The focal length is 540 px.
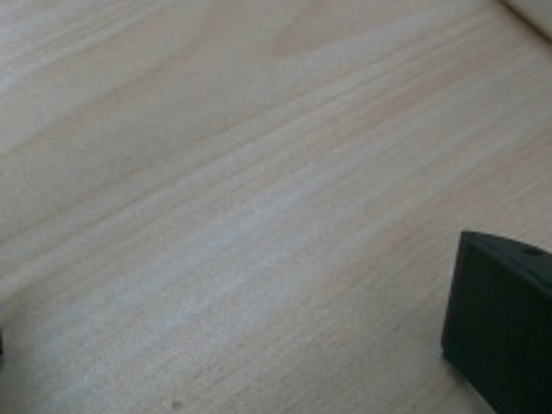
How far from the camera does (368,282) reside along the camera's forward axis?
0.370ft

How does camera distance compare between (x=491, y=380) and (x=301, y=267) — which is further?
(x=301, y=267)

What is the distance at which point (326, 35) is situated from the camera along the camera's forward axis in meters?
0.15

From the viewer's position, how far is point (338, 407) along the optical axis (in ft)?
0.33

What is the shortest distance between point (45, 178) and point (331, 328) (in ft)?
0.22

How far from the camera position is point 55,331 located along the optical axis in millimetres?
96

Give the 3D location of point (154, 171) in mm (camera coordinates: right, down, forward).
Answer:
(-27, -8, 117)

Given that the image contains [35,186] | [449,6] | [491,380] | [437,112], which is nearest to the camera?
[491,380]

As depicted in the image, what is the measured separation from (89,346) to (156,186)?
0.124ft

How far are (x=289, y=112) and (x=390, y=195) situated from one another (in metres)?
0.03

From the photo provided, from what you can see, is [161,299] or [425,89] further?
[425,89]

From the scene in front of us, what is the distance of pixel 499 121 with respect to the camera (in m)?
0.14

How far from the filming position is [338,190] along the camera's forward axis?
4.83 inches

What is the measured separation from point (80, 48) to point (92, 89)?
1.5 centimetres

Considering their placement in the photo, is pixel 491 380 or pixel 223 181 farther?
pixel 223 181

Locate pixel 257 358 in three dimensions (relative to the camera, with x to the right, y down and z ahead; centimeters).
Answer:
(-0.4, 2.8, 10.1)

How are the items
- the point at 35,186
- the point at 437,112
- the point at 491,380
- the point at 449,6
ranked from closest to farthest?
the point at 491,380
the point at 35,186
the point at 437,112
the point at 449,6

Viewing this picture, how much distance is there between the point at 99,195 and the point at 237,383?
4.9 cm

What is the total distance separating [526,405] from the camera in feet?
0.27

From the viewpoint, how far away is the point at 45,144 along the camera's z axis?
11.6cm

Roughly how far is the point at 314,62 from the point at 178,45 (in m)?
0.04

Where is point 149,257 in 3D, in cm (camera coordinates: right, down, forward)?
(-2.6, 1.0, 10.7)

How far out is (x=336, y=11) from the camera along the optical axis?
6.02 inches
